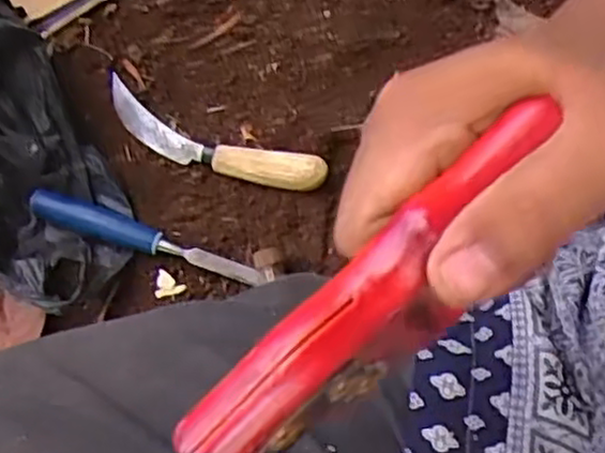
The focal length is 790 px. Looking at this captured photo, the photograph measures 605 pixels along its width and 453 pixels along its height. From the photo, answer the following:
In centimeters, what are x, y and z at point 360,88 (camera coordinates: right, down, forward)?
(4.8, -11.4, 65.3)

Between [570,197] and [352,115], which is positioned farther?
[352,115]

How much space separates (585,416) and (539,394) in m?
0.02

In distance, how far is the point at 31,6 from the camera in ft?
2.42

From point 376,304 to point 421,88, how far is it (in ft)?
0.21

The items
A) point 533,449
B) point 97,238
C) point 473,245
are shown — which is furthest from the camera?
point 97,238

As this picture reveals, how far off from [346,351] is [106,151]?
493mm

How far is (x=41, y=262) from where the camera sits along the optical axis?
0.61m

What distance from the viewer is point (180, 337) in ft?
1.17

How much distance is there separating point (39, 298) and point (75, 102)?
17.3 cm

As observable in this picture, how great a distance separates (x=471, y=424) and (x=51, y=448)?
0.569 feet

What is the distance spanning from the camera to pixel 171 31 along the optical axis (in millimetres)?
703

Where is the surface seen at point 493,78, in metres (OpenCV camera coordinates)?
(0.052, -0.040, 0.215)

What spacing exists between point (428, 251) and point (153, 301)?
44.0cm

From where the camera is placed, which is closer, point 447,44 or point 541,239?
point 541,239

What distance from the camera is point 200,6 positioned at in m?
0.71

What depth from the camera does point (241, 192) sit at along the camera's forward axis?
0.65 metres

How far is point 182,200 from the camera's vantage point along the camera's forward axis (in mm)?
650

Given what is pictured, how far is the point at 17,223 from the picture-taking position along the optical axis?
0.64 m

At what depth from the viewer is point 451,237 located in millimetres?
201

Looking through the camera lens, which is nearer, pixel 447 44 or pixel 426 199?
pixel 426 199

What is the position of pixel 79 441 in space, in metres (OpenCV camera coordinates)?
(-0.090, 0.087, 0.315)

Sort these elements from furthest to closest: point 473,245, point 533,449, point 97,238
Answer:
point 97,238 → point 533,449 → point 473,245
